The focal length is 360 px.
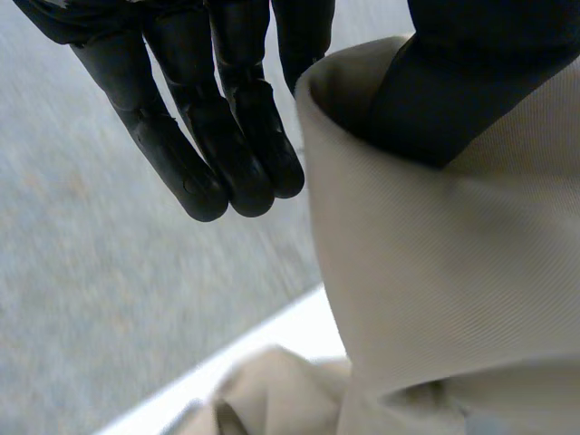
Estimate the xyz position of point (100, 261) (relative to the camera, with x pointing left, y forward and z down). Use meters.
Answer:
(0.343, 0.636, 0.074)

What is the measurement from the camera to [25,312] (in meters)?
0.601

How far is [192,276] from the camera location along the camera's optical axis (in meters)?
0.689

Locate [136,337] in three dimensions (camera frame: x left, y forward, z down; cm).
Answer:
(28.7, 65.7, 21.8)

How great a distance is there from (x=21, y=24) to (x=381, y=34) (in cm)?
70.0

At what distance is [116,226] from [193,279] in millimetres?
171

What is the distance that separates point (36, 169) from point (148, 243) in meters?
0.221

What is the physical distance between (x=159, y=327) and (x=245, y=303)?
16.7 cm

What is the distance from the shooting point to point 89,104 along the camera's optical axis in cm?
62.6

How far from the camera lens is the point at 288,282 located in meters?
0.753

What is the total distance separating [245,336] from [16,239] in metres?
0.441

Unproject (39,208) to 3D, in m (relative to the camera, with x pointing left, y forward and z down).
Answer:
(0.432, 0.605, -0.020)

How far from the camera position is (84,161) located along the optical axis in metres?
0.626

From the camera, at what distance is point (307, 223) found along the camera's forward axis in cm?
76.6

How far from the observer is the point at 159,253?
66.9 cm

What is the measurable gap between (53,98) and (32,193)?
168mm

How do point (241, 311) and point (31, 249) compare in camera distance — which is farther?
point (241, 311)

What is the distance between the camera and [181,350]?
68.4 cm

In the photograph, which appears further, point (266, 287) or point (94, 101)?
point (266, 287)

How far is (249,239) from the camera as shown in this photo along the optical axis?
0.724 m

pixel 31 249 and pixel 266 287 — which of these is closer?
pixel 31 249
